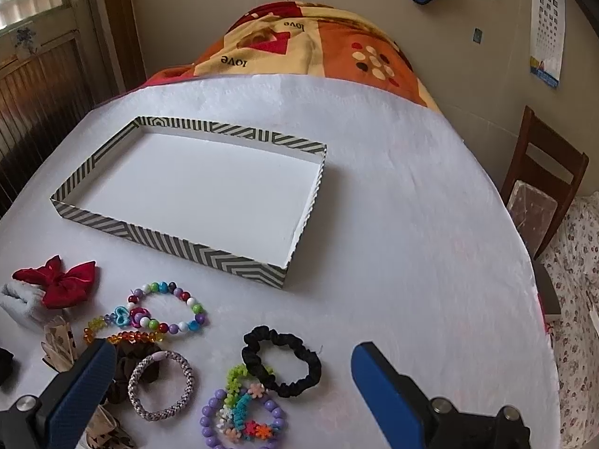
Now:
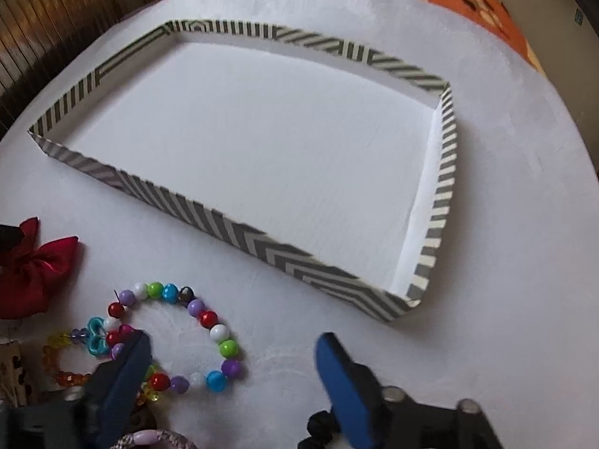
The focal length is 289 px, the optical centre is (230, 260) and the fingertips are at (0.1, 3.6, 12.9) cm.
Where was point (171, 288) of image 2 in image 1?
[163, 284]
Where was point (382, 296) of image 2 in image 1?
[269, 268]
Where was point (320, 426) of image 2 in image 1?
[252, 340]
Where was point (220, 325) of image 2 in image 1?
[191, 298]
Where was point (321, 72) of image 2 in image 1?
[242, 150]
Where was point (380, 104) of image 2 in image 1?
[279, 169]
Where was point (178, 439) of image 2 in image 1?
[176, 354]
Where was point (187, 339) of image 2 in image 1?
[174, 309]
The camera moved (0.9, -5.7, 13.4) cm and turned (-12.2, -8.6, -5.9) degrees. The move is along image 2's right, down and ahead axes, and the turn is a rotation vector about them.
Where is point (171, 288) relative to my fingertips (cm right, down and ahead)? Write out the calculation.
In image 1: (163, 284)
Lens distortion: small
Corrected for the turn = (163, 284) rotated by (12.2, 8.6, 5.9) degrees = (208, 218)
Shift in y = 218 - 288 = -70 px
Pixels from centre = 218 - 260 = -42 px
Depth = (focal length * move down - pixels from centre * move ahead) / shift = (289 * (-5.7) - (-42) * 13.4) / (-70) = (-1647.3 - (-562.8)) / (-70) = -1084.5 / (-70) = 15.5 cm
Right of the camera = (x - centre x) * depth / focal length = (171 - 230) * 15.5 / 289 = -3.2 cm
Down from the camera = (y - centre y) * depth / focal length = (288 - 260) * 15.5 / 289 = 1.5 cm
Offset = (right, down, depth) - fingertips = (-3.2, 1.5, 15.5) - (0.1, 3.6, 12.9) = (-3.3, -2.1, 2.6) cm
Between the fingers? no
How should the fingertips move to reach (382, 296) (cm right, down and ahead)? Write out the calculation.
In image 1: (269, 268)
Lens distortion: too large to triangulate
Estimated depth: about 11.1 cm
Right of the camera: about 6.5 cm
Down from the camera: about 1.6 cm
Offset = (right, down, depth) - fingertips = (6.5, 1.6, 11.1) - (0.1, 3.6, 12.9) = (6.4, -2.0, -1.8) cm
Between the fingers? no
